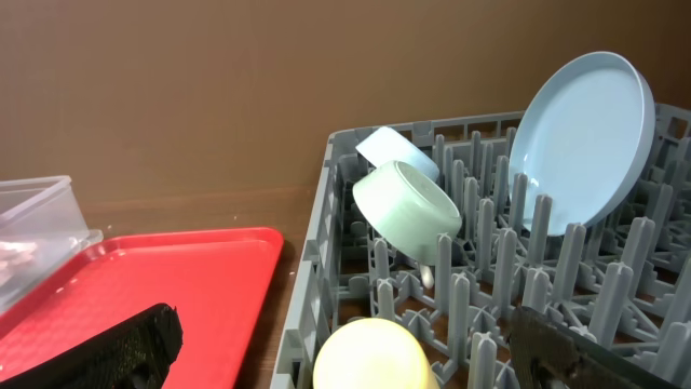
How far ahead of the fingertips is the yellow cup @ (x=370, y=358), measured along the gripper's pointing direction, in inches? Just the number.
2.2
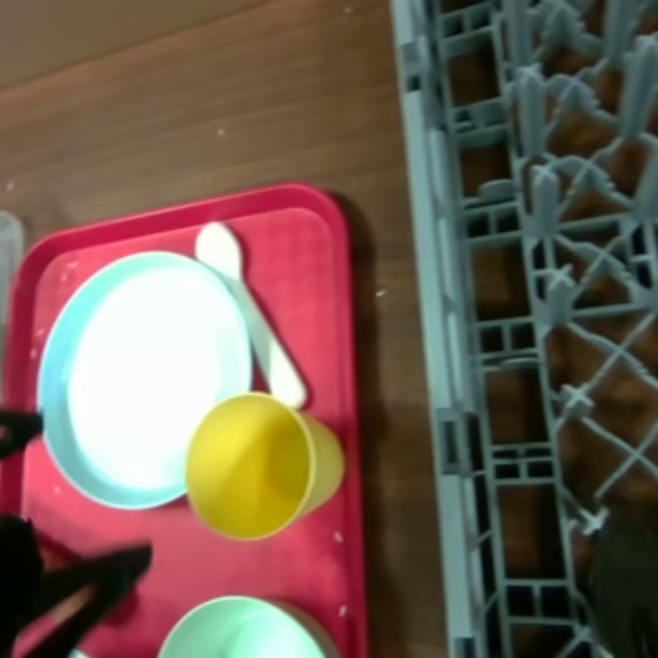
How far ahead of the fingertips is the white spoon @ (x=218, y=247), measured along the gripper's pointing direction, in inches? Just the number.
13.6
